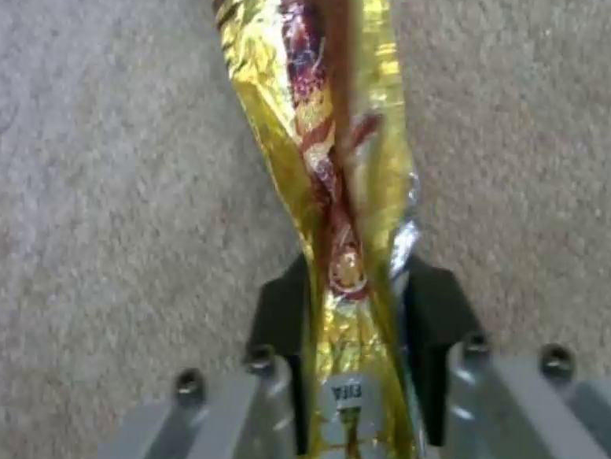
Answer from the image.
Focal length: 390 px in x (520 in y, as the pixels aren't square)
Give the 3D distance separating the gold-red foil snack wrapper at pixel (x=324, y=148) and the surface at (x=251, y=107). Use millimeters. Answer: Around 29 mm, point to point.
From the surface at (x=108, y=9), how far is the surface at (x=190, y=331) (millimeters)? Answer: That's roughly 117 mm.
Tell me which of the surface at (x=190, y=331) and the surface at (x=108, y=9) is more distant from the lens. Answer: That's the surface at (x=108, y=9).
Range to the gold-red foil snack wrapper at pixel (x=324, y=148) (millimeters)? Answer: The camera is 122 mm from the gold-red foil snack wrapper at pixel (x=324, y=148).
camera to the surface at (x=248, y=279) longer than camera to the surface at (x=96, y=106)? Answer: No
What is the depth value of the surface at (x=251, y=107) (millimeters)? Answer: Approximately 132 mm.
